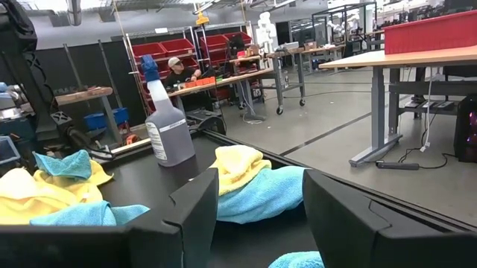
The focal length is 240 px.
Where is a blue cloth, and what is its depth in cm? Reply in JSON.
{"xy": [270, 194], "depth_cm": 34.3}
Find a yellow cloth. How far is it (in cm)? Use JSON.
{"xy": [239, 163], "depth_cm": 37.8}
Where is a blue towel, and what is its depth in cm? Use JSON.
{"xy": [303, 257], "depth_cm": 26.3}
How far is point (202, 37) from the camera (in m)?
4.983
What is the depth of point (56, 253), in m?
0.035
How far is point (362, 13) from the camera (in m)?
5.066
